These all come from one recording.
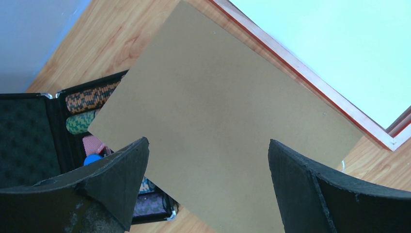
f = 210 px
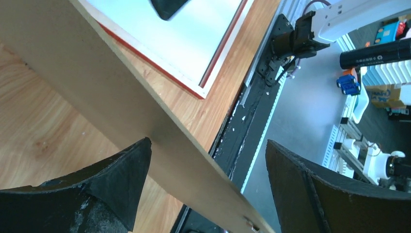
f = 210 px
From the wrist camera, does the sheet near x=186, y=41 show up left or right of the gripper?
Looks like left.
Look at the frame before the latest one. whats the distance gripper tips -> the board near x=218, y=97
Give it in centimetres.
My estimate: 24.0cm.
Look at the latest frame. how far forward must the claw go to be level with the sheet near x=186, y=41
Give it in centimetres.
Estimated 31.1cm.
